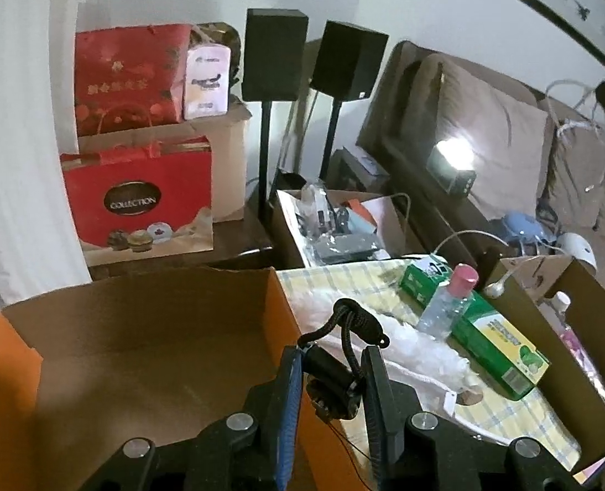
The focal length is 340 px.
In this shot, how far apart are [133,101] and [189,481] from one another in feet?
2.206

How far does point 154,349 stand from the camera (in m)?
0.336

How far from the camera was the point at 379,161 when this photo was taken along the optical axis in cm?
113.5

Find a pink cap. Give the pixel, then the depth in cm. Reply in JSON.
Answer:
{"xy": [464, 277], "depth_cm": 31.7}

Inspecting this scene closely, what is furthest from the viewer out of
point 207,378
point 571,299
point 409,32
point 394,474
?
point 409,32

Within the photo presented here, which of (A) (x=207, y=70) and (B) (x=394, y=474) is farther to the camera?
(A) (x=207, y=70)

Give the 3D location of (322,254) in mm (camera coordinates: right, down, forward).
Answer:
(42, 18, 711)

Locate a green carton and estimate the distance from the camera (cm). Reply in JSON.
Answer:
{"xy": [493, 334], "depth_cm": 35.9}

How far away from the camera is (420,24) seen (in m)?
0.978

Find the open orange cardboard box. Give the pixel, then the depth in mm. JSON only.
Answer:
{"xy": [139, 351], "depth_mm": 330}

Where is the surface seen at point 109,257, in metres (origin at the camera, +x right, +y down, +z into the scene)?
(-0.415, 0.019, 0.649)

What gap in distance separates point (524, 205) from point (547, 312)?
0.799 m

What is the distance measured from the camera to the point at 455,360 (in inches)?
12.25

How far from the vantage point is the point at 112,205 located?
0.586 meters

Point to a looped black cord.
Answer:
(333,374)

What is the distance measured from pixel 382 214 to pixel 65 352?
820 mm

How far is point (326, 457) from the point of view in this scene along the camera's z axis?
0.739 ft

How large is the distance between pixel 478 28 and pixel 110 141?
1305mm

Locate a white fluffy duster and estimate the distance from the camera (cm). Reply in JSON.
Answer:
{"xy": [421, 351], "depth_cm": 30.8}

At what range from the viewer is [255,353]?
13.80 inches

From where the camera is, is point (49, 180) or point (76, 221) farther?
point (76, 221)

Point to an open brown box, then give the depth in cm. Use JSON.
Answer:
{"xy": [598, 351], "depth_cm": 44.0}

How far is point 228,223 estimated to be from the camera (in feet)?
2.745
